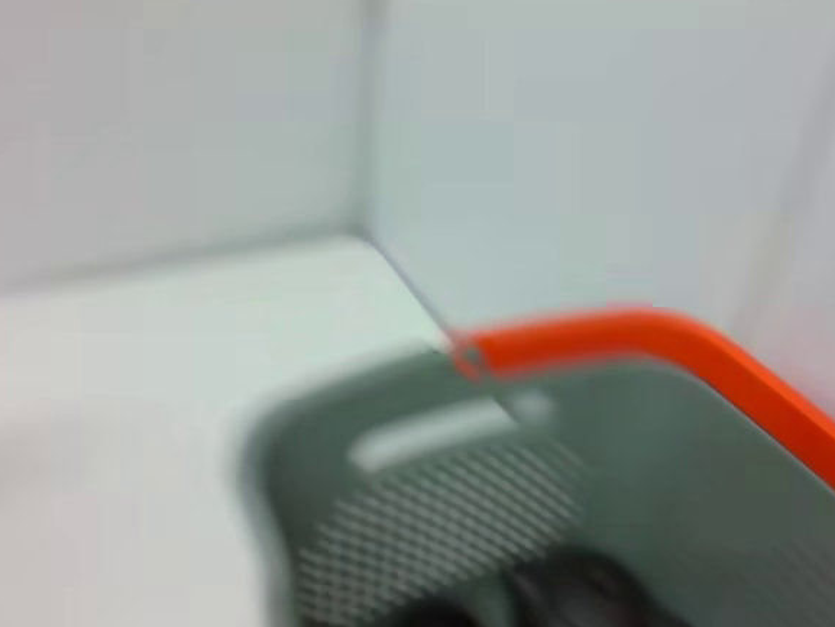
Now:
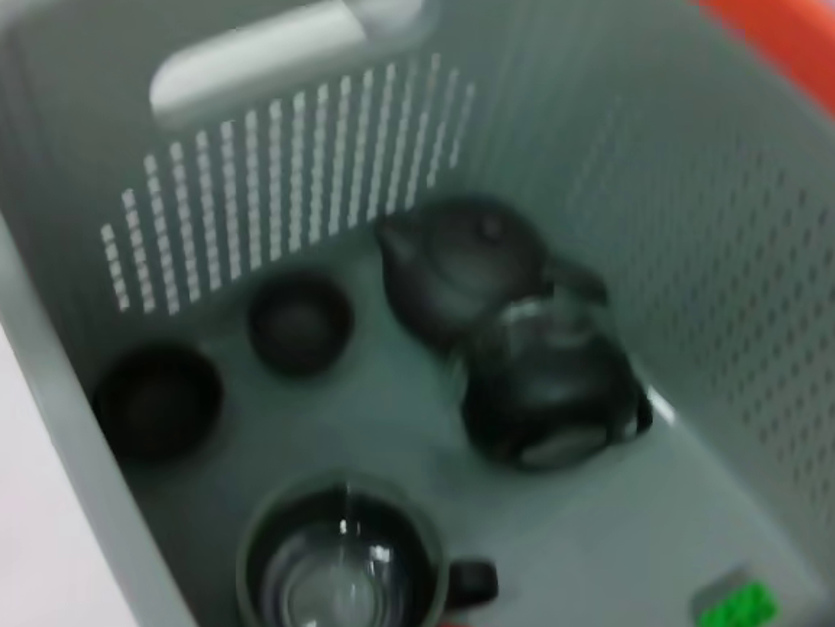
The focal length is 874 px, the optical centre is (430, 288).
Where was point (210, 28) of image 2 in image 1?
[408, 421]
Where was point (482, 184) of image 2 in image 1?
[601, 543]
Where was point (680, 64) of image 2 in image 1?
[751, 462]
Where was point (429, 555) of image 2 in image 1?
out of view
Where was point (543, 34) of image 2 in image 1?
[646, 429]
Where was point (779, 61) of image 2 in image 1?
[822, 468]
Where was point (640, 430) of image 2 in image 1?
out of view
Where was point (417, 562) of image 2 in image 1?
out of view
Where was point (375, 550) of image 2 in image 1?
out of view
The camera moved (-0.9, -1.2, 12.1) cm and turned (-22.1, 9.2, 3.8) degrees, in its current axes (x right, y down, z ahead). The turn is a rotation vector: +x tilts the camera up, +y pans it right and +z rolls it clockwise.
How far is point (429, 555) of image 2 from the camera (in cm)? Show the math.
Same point in image 1: out of view, so can't triangulate
Depth by eye ≈ 33.8 cm
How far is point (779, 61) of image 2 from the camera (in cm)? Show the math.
Same point in image 1: (822, 468)
Lens distortion: small
Without the rotation = (822, 468) rotated by (22.1, -9.2, -3.8) degrees = (662, 105)
Shift in x = 662 - 779 = -117 px
Pixels from centre = 662 - 430 = 232 px
Depth = (focal length × move right - pixels from centre × move ahead) / shift = (874 × (-0.9) - 232 × 12.1) / (-117) = (-786.6 - 2807.2) / (-117) = -3593.8 / (-117) = 30.7 cm
